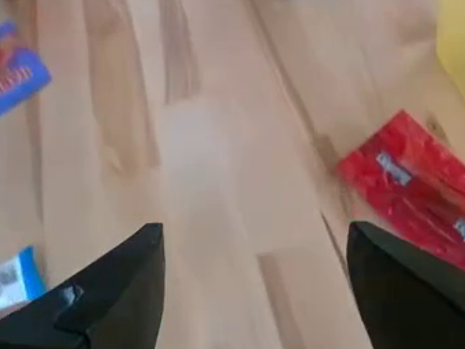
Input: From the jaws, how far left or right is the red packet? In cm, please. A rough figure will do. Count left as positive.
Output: -11
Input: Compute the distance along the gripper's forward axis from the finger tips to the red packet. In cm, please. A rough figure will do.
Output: 12
